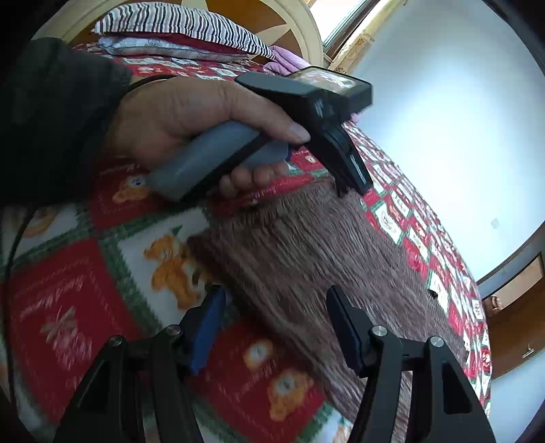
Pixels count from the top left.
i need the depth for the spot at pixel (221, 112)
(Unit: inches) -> 4
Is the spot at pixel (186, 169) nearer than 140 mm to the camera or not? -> yep
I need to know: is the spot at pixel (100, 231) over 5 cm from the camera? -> yep
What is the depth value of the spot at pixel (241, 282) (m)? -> 0.12
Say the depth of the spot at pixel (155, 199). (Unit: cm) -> 13
